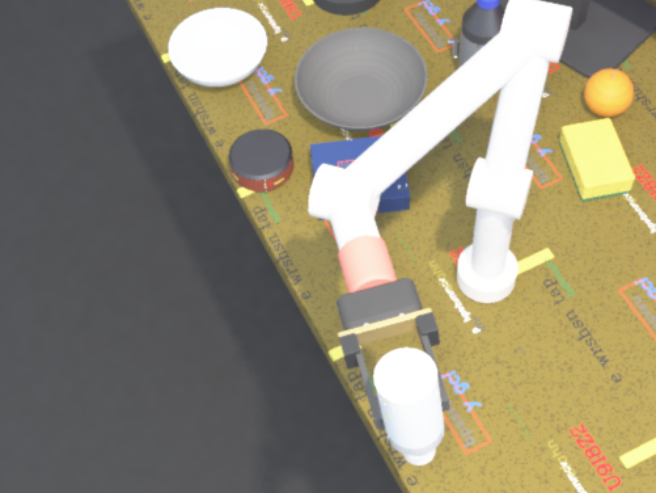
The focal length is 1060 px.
Q: Determine whether the can at (261, 160) is positioned farther from the camera than the bottle at (410, 403).
A: yes
Q: Determine whether the point at (538, 95) is positioned farther from the camera than the bowl at (360, 79).
A: no
Q: Determine whether the point at (354, 285) is positioned farther from the camera than the point at (576, 55).
A: no
Q: Determine whether the point at (623, 78) is positioned farther from the camera than the point at (492, 224).
A: yes
Q: What depth would a depth sensor at the camera report for the point at (320, 202) (centimeters)? Leave out the unit.
A: 107.0
Q: In this picture, how far from the camera is the point at (503, 210) (centimeters)? Leave out the unit.
A: 114.8
